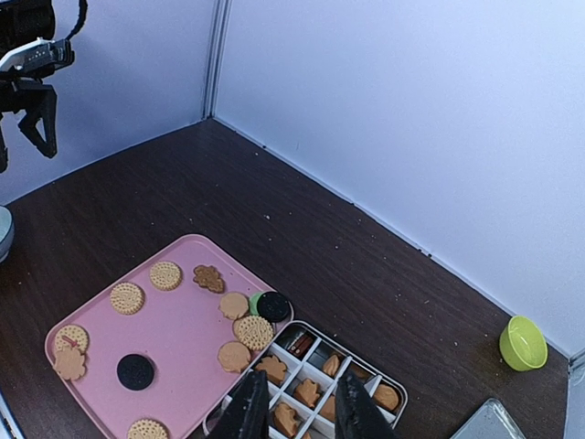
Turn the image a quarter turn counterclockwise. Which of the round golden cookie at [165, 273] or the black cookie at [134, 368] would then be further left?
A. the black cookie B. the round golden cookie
B
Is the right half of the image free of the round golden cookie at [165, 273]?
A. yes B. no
A
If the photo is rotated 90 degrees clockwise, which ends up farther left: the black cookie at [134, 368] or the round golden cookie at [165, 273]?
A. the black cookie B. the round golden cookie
A
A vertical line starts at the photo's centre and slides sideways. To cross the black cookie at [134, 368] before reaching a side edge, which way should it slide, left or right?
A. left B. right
A
